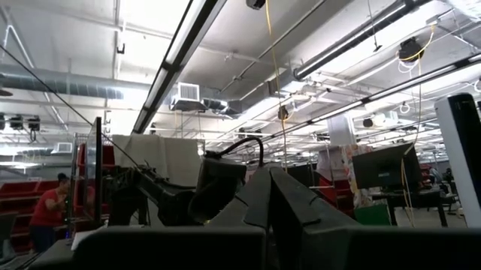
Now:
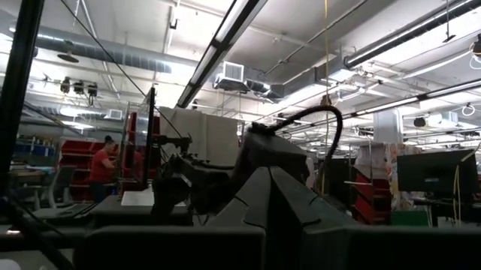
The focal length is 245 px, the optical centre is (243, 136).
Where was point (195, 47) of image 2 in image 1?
[146, 70]
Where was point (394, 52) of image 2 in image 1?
[336, 61]
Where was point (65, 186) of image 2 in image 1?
[4, 238]
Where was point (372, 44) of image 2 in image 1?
[317, 56]
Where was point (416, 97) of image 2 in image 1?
[361, 101]
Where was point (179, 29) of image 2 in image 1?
[127, 53]
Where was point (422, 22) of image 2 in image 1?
[354, 35]
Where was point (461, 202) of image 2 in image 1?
[410, 192]
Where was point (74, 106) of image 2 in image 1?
[12, 144]
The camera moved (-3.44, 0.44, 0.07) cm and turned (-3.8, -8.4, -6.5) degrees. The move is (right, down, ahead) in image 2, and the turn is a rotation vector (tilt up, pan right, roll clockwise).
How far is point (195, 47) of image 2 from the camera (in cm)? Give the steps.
Same point in image 1: (146, 70)
Lens distortion: small
Without the rotation = (146, 70) rotated by (3.8, 8.4, 6.5) degrees = (193, 47)
Shift in x = 193 - 195 = -2 px, too small to triangulate
Depth by eye ≈ 369.6 cm
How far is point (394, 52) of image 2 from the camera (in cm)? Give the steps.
Same point in image 1: (336, 61)
Lens distortion: small
Without the rotation = (336, 61) rotated by (3.8, 8.4, 6.5) degrees = (392, 51)
Shift in x = 392 - 394 = -2 px, too small to triangulate
Depth by eye ≈ 339.2 cm
